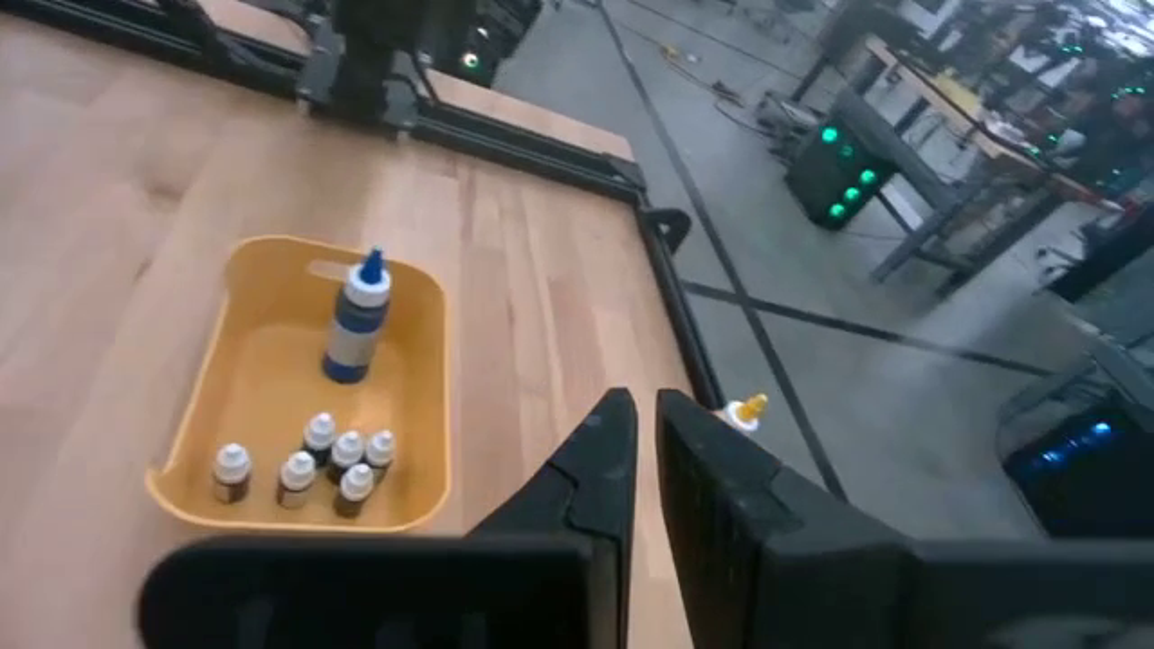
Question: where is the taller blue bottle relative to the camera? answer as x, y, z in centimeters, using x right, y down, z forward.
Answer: [-13.6, -1.5, 37.8]

